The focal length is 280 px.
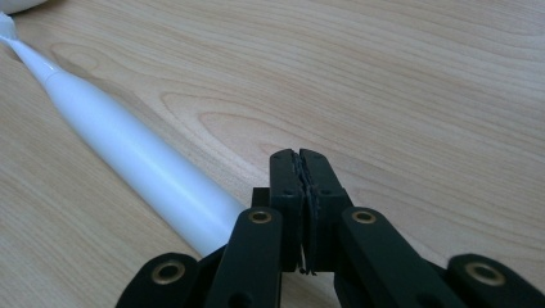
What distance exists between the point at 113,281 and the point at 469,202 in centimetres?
15.8

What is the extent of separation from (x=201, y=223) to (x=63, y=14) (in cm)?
20.6

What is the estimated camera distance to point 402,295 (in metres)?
0.05

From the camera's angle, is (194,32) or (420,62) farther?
(194,32)

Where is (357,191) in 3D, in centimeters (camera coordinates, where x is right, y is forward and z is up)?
(3.9, 12.7, -1.7)

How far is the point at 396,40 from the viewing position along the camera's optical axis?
0.16 m

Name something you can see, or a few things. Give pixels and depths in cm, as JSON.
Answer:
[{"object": "white handle", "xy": [138, 159], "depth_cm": 13.1}]

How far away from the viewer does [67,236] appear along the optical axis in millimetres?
129

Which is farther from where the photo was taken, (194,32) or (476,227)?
(194,32)

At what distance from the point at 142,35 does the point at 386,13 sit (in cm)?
15.7

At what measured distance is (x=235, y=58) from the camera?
0.17 metres

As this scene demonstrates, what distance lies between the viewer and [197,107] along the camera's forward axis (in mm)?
154

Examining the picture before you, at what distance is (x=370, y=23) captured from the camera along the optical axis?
16.9cm

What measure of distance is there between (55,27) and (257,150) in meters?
0.18

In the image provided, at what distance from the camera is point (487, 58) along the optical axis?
0.496 feet

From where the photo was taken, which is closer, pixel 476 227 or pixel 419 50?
pixel 476 227

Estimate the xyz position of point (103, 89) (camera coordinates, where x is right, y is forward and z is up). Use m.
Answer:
(-0.101, 0.166, 0.039)

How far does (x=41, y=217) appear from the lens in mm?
135
